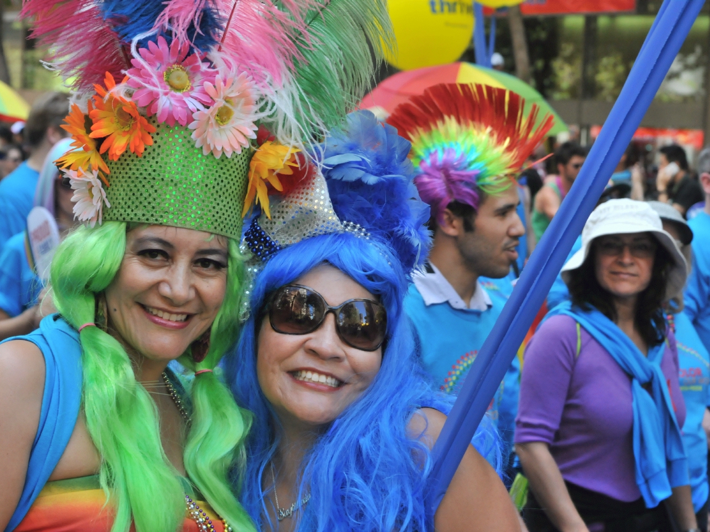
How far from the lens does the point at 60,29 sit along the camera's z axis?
197 centimetres

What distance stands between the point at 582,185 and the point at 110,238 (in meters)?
1.08

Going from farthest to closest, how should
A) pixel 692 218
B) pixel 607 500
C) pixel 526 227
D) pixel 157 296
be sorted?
pixel 526 227, pixel 692 218, pixel 607 500, pixel 157 296

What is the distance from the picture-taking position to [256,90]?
194 cm

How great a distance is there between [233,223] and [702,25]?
56.5 ft

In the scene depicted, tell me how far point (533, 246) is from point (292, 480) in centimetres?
532

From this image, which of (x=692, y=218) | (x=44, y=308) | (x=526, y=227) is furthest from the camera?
(x=526, y=227)

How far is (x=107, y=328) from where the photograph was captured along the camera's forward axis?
6.37ft

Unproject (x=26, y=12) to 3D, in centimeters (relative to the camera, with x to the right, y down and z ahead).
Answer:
(-81, -63, 193)

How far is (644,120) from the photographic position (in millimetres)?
16284

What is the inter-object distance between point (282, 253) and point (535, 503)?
5.92 feet

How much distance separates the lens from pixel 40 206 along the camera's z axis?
3.52 metres

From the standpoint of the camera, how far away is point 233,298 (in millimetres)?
2055

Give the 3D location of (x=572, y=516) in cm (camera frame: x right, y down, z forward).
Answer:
(77, 89, 280)

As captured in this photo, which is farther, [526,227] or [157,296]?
[526,227]

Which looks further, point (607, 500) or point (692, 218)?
point (692, 218)

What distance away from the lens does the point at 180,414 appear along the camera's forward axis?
6.95 ft

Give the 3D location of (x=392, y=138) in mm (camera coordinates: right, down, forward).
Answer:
(100, -342, 2115)

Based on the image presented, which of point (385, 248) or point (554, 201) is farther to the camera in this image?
point (554, 201)

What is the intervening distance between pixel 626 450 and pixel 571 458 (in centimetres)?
20

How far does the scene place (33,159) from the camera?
4367 mm

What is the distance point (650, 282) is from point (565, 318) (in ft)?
1.55

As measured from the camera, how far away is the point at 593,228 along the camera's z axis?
10.6 ft
